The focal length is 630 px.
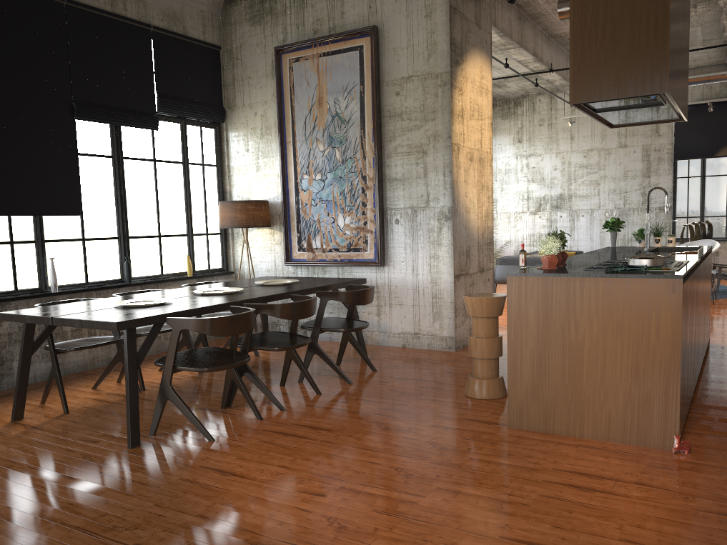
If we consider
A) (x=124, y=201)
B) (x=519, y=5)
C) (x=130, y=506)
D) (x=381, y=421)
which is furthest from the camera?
(x=519, y=5)

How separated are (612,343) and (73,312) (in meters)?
4.41

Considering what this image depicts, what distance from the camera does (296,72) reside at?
354 inches

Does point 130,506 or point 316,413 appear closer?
point 130,506

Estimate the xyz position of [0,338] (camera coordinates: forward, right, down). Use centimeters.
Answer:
(683, -393, 72)

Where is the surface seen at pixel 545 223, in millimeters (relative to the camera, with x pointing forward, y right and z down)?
(18515, 5308, -1412)

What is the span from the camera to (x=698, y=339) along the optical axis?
6116mm

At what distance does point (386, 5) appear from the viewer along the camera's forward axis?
27.1 ft

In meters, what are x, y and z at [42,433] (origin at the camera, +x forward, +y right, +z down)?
(5.31, -2.71, 1.37)

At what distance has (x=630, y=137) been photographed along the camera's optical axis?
17.2 meters

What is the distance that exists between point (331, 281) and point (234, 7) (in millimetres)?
4746

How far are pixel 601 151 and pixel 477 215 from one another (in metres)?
10.4

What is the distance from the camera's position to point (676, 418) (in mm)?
4448

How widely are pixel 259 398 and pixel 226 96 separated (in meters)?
5.41

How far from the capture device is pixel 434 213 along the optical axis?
813cm

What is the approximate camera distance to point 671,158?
16.7 metres

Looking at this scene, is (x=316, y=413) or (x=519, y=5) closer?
(x=316, y=413)

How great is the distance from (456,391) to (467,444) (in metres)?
1.50

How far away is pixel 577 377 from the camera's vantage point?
4.78 m

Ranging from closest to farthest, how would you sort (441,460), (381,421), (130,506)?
(130,506) → (441,460) → (381,421)

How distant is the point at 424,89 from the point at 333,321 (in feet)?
10.5

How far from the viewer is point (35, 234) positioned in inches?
286

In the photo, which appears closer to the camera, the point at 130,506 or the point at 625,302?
the point at 130,506
